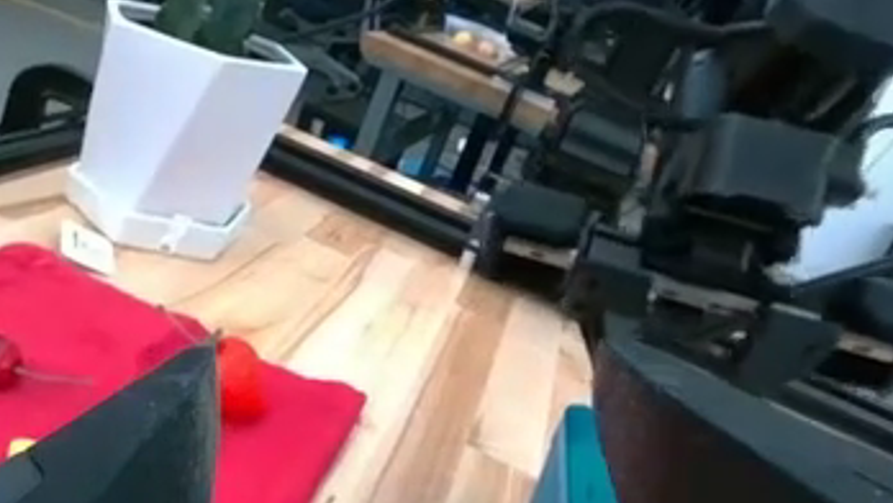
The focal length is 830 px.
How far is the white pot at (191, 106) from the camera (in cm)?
54.4
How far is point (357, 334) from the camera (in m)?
0.559
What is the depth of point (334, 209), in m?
0.776
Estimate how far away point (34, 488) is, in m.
0.067
